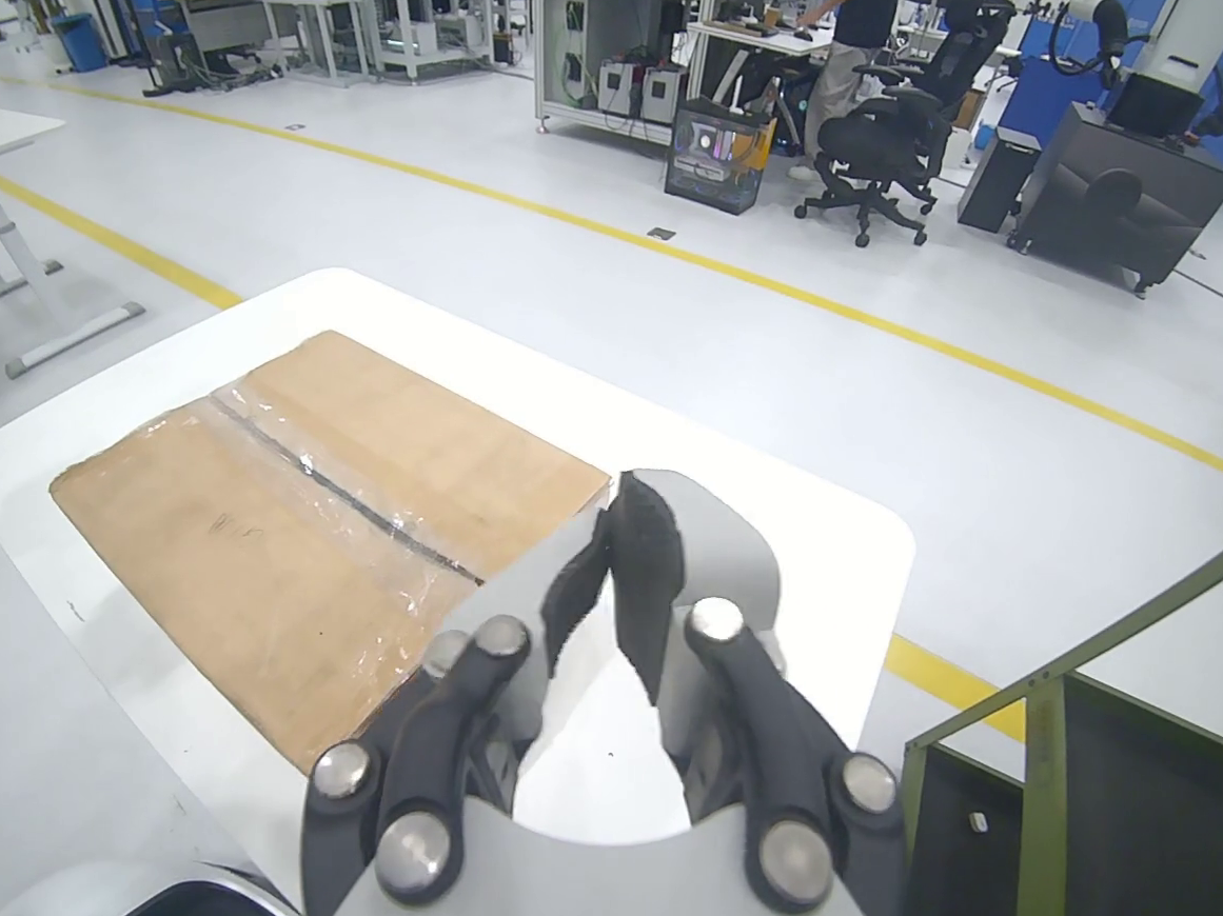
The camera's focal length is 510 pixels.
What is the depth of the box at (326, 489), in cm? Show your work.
Physical span ~ 24.1 cm
Opposite edges: (172, 637), (437, 384)
Span in the image = sqrt((437 - 172)**2 + (637 - 384)**2) = 366 px
Depth = focal length * physical span / span in the image = 510 * 24.1 / 366 = 33.6 cm
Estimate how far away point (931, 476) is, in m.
1.502
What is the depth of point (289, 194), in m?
2.475
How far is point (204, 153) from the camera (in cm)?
277.7
